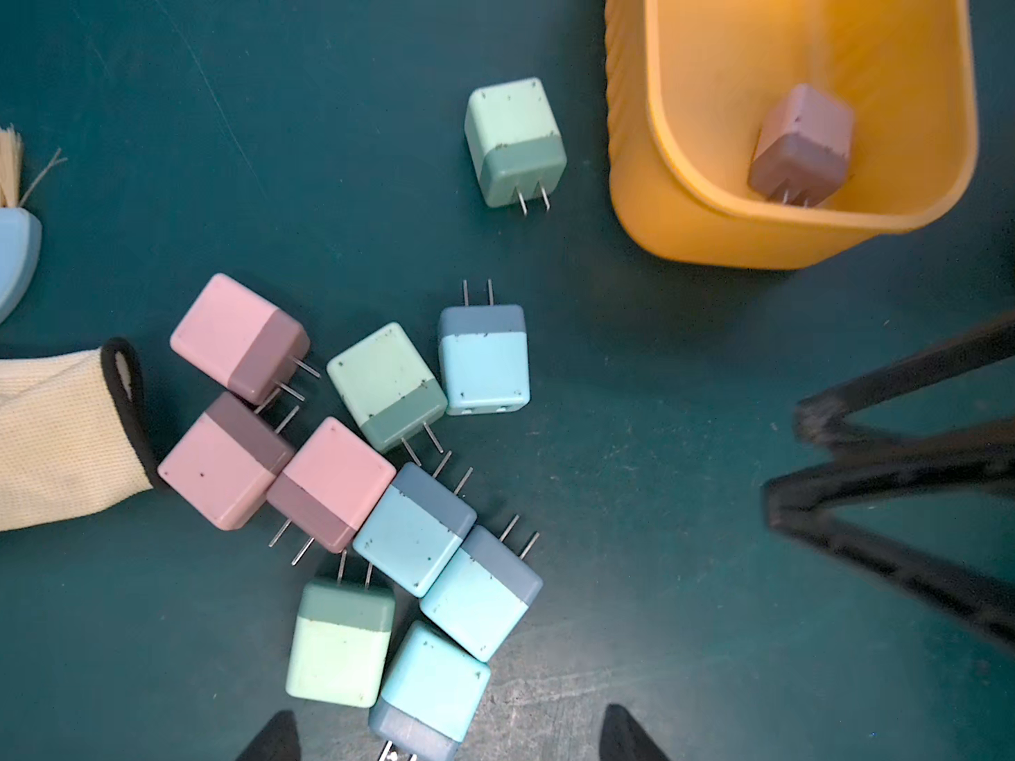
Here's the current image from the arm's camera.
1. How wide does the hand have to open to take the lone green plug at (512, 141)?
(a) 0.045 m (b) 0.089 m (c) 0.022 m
(a)
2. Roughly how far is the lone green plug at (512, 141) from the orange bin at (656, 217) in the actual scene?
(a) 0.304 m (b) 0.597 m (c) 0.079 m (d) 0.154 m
(c)
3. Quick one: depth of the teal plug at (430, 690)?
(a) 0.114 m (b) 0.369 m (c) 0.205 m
(c)
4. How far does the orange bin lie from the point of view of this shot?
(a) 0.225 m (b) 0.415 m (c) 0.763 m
(a)
